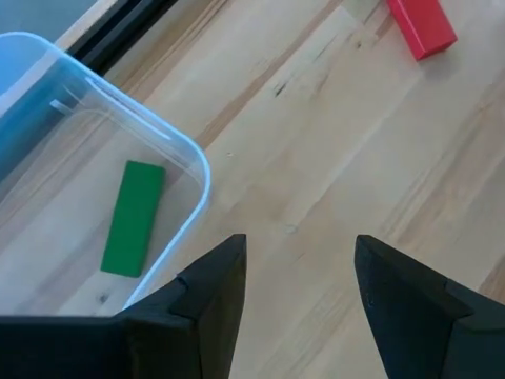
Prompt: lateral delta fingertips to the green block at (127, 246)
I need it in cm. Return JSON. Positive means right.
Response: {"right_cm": -11}

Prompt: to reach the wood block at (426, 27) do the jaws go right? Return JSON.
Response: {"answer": true}

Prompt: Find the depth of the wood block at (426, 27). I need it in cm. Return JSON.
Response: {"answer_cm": 26}

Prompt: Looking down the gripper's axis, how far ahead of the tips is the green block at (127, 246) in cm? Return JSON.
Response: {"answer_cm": 11}

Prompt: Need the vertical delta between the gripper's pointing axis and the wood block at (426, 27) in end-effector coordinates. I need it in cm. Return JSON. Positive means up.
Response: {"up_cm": 9}

